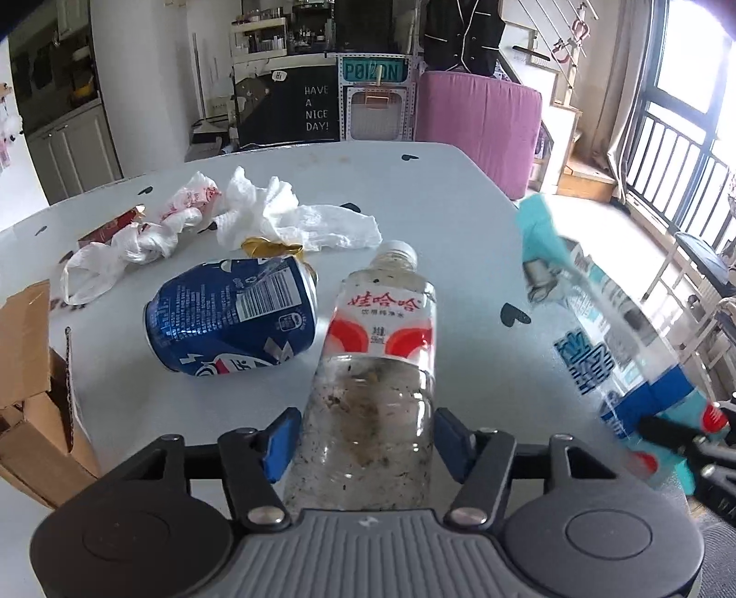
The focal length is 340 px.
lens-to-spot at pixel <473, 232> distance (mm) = 330
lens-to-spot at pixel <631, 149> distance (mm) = 1901
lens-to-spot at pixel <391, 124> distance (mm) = 1738
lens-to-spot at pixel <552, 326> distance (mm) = 245
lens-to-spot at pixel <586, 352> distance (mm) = 189
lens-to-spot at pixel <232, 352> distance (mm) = 188
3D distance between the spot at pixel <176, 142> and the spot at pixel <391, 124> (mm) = 1340
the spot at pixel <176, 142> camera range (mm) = 1657
